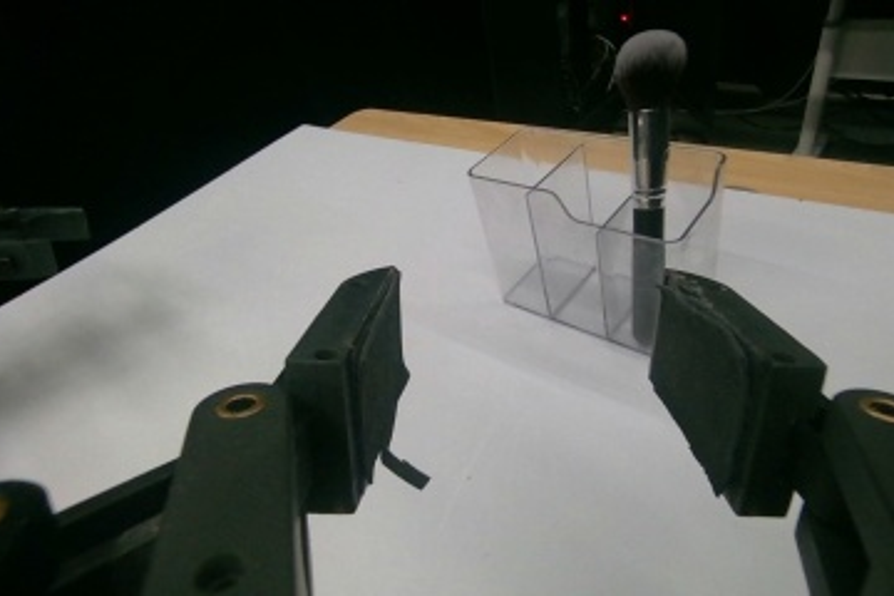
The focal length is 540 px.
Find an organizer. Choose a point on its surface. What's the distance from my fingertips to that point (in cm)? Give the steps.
Where the fingertips would meet: at (528, 329), depth ≈ 11.2 cm
Organizer: at (550, 180), depth ≈ 30.4 cm
Ahead = object depth - fingertip depth = 30.4 - 11.2 = 19.2 cm
Right of the fingertips ≈ 2.7 cm
Down from the fingertips ≈ -7.3 cm
Total distance = √(ahead² + right² + down²) = √(19.2² + 2.7² + (-7.3)²) = 20.7 cm
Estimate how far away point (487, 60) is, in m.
1.692
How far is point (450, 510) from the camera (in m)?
0.269
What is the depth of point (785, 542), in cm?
22.5
